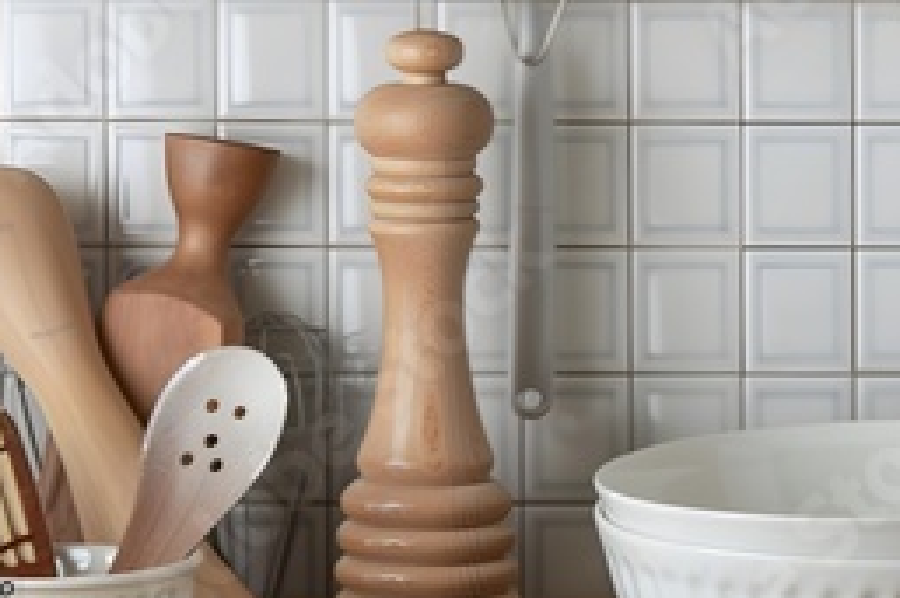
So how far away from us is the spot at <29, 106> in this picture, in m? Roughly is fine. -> 2.2 meters
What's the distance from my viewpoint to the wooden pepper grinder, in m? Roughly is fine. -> 2.1 meters
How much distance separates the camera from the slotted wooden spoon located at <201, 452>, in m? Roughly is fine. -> 2.0 meters
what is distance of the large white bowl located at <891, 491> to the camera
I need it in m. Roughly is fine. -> 2.1 meters
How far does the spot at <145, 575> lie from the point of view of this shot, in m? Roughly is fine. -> 2.0 meters
